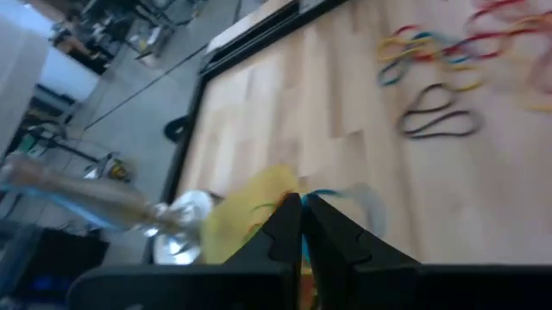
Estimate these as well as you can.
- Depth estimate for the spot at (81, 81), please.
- ~4.68 m
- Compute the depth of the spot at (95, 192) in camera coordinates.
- ~0.31 m
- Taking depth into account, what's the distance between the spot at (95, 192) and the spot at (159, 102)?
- ~3.19 m
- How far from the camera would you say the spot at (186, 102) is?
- ~2.74 m
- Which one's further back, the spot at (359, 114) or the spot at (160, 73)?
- the spot at (160, 73)
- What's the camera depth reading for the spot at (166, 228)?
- ~0.37 m
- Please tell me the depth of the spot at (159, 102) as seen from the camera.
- ~3.20 m
